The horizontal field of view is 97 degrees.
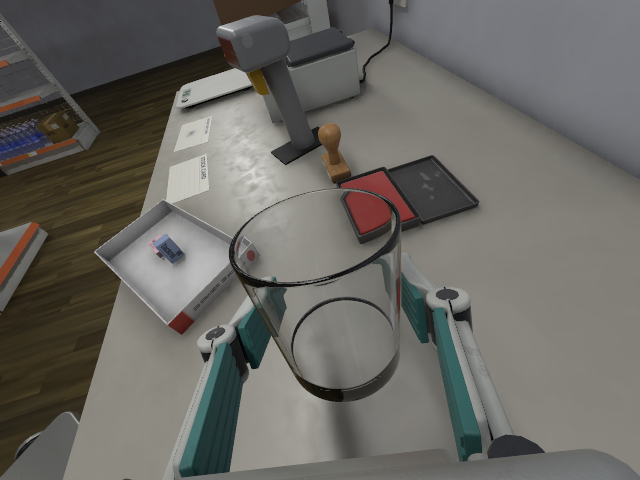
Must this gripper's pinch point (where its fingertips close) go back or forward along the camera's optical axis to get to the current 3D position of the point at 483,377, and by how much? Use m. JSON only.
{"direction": "back", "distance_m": 0.085}

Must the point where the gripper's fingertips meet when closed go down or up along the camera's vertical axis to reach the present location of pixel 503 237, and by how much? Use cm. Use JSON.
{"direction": "up", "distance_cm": 3.5}

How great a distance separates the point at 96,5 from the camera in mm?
3987

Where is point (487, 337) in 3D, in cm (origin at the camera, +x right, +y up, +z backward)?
(14.3, -8.3, -24.2)

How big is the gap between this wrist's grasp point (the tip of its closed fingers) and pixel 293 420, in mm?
134

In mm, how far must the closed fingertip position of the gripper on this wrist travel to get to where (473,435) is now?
110

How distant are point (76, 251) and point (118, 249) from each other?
6.891 feet

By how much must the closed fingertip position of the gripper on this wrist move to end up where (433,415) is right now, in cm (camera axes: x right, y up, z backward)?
(7.8, -10.0, -4.5)

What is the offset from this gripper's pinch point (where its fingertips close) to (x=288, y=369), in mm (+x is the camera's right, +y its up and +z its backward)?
(-36, -86, -90)

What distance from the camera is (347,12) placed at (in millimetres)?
1037

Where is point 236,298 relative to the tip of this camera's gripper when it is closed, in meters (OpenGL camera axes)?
(-0.102, -0.034, -0.152)

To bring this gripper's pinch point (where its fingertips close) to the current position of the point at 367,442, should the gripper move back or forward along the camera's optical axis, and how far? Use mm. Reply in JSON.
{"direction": "forward", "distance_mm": 43}

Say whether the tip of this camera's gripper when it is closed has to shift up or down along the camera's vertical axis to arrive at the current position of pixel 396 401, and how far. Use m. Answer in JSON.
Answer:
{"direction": "down", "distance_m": 0.096}

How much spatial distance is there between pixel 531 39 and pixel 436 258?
34.5 centimetres

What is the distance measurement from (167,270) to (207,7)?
17.987 feet

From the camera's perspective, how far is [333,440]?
217mm

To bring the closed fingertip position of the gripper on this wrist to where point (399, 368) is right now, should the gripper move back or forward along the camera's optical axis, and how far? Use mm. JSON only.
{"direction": "forward", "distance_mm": 71}

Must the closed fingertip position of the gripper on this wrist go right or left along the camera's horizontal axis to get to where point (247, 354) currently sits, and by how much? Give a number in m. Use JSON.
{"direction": "left", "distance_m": 0.042}

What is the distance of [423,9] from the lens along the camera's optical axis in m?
0.595

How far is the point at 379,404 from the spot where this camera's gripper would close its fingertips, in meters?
0.121
